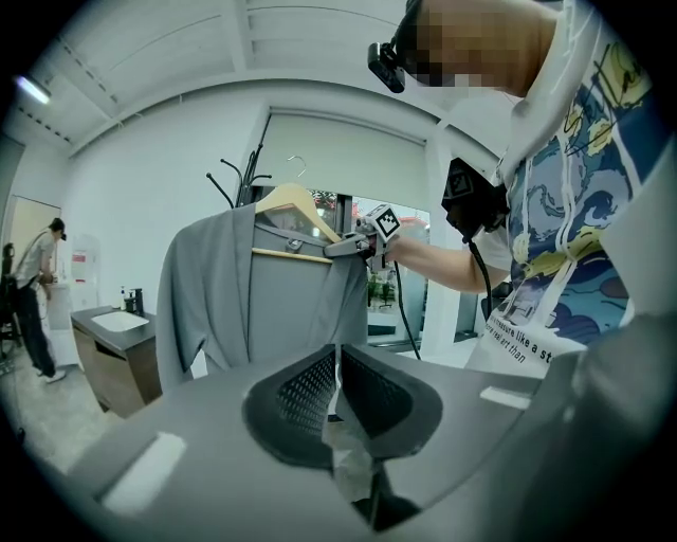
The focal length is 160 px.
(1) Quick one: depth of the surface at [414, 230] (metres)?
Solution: 1.396 m
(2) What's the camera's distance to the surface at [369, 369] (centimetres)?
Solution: 7.4 cm
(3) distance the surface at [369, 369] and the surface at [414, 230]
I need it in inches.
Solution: 61.0 in
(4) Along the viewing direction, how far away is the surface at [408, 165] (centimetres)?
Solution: 123.0 cm
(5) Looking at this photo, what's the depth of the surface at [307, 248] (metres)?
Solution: 0.355 m
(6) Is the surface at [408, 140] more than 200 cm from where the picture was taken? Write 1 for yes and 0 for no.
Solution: 0
